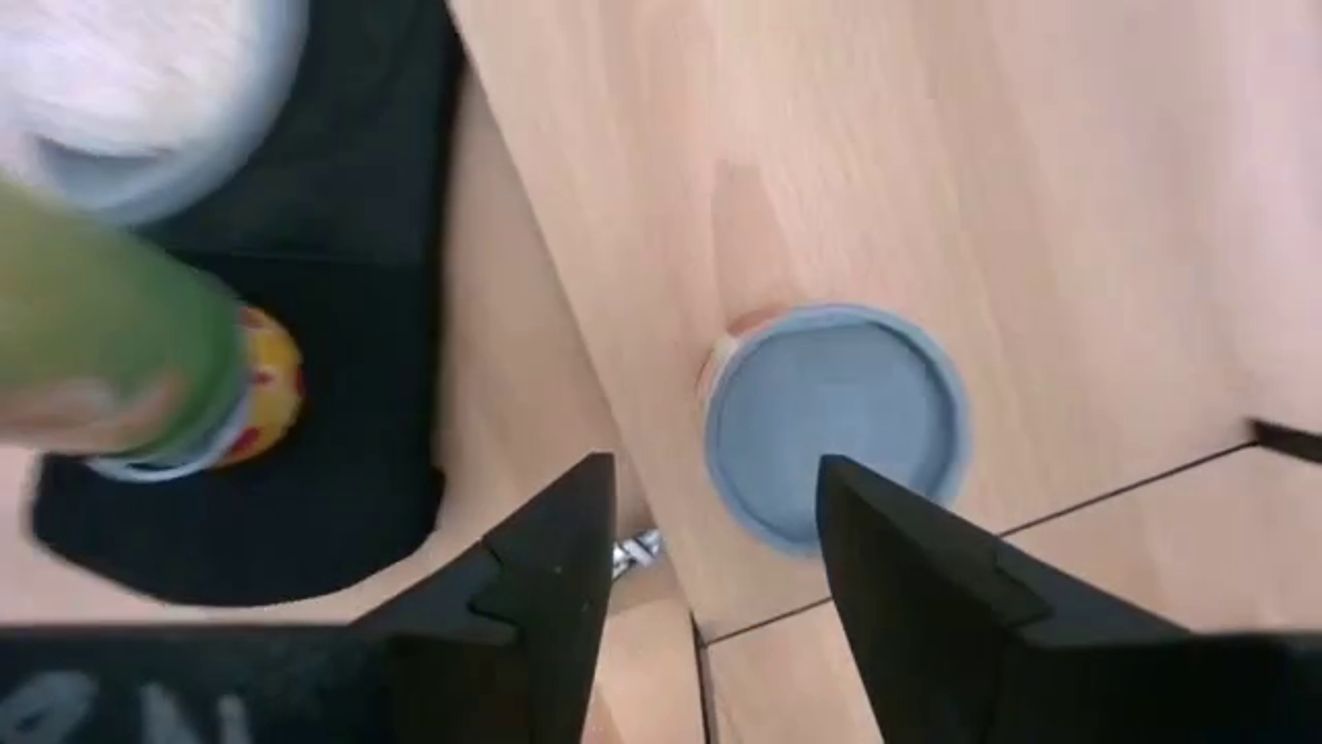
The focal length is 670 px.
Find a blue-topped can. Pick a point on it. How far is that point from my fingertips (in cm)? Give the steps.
Where the fingertips would meet: pixel (723, 484), depth ≈ 10.9 cm
Blue-topped can: pixel (835, 422), depth ≈ 16.4 cm
Ahead = object depth − fingertip depth = 16.4 − 10.9 = 5.5 cm
Right of the fingertips ≈ 3.3 cm
Down from the fingertips ≈ -0.6 cm
Distance = √(ahead² + right² + down²) = √(5.5² + 3.3² + (-0.6)²) = 6.4 cm
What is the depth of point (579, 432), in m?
0.27
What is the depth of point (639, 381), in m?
0.22
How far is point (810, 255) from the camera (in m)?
0.21
